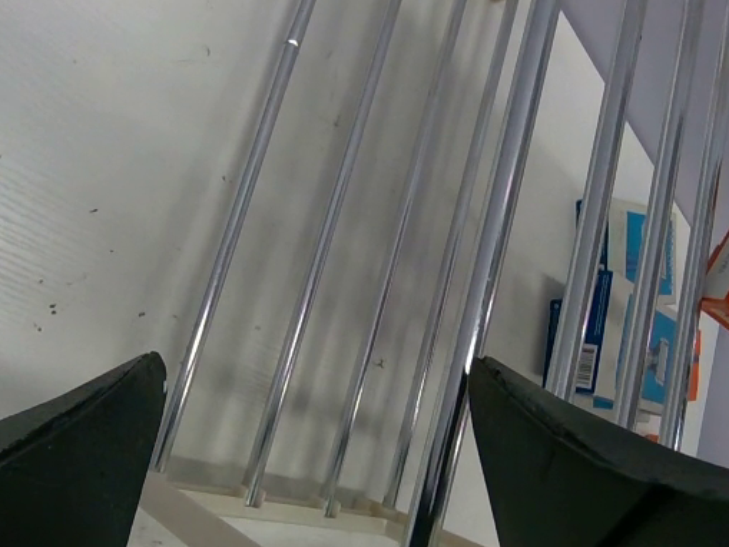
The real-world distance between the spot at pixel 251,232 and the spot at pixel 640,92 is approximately 52.4 cm.
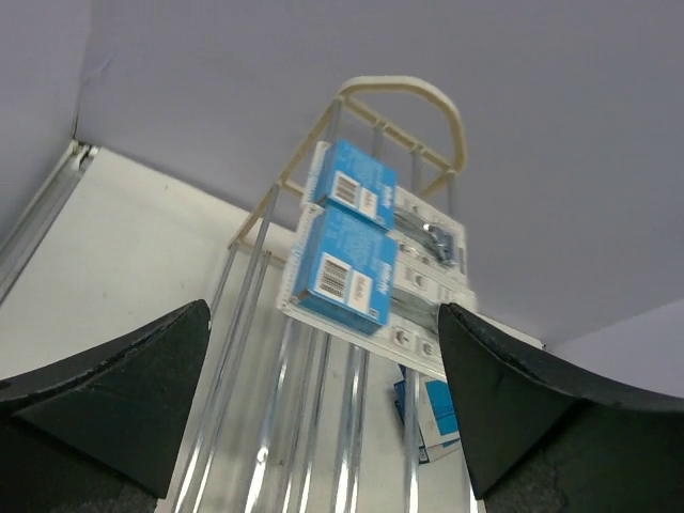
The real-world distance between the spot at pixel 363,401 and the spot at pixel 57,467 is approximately 67.3 cm.
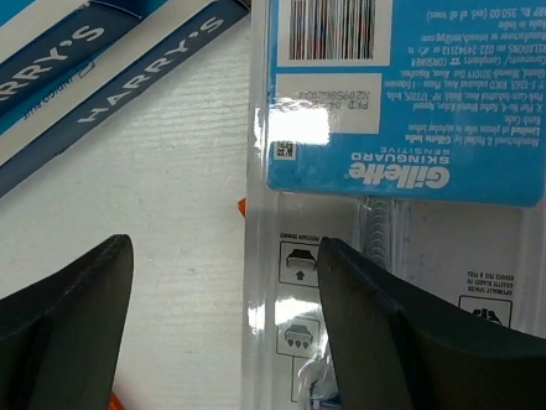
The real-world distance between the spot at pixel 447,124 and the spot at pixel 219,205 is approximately 10.2 cm.
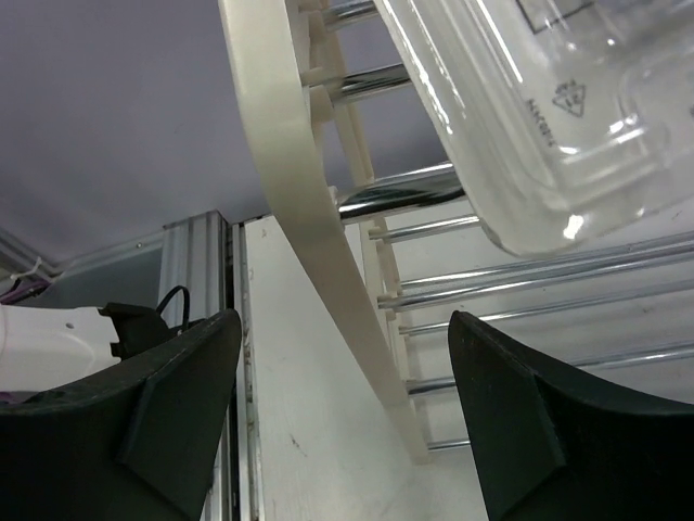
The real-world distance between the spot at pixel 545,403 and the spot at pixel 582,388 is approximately 0.8 cm.
